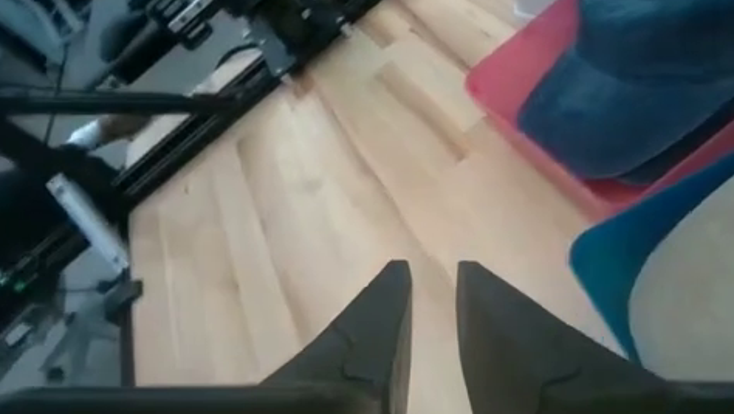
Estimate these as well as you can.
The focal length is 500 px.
The depth of the surface at (271, 106) is 70 centimeters.
The distance between the lens and the surface at (394, 318) is 8 centimeters.
The camera's distance to the surface at (268, 172) comes out to 62 centimeters.
The surface at (0, 158) has a depth from the camera of 64 centimeters.
